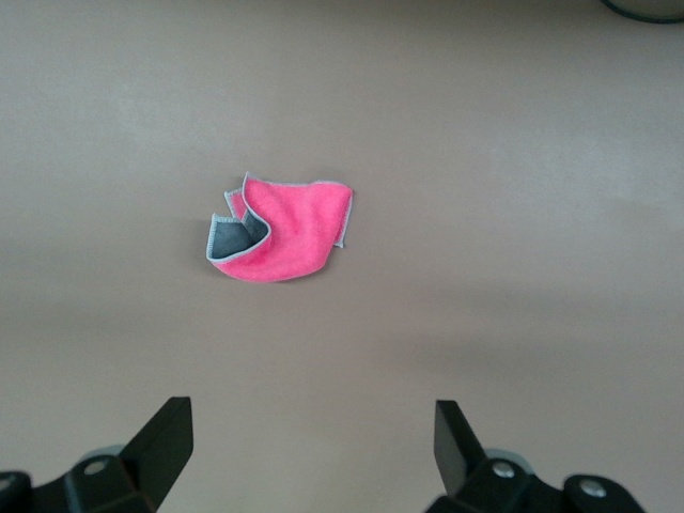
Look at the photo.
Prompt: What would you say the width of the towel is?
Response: approximately 17.5 centimetres

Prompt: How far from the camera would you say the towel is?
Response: approximately 53.5 centimetres

